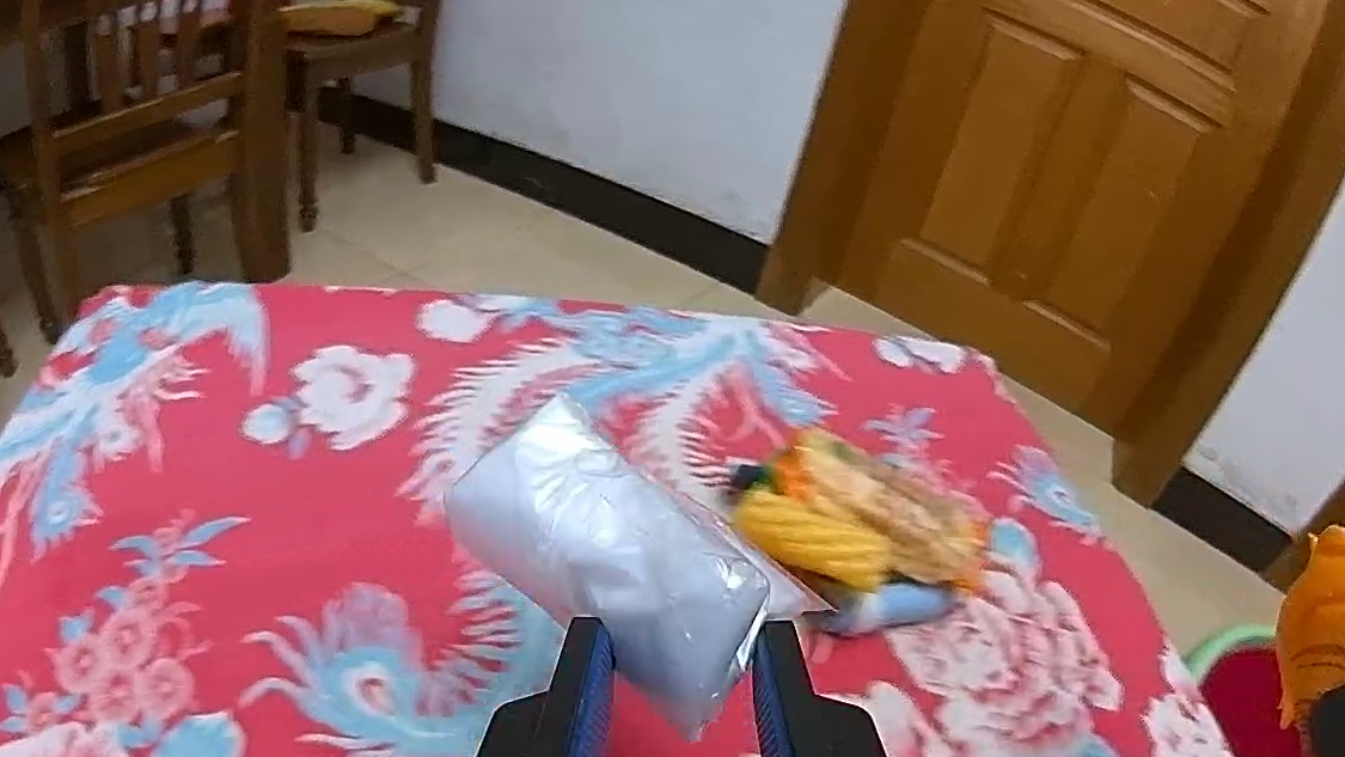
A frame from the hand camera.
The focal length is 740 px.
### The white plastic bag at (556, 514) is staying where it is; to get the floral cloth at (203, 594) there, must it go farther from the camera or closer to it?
Closer

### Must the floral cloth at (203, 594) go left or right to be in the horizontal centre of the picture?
Right

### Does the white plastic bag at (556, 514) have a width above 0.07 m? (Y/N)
N

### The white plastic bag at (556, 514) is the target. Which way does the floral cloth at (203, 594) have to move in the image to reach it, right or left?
Right

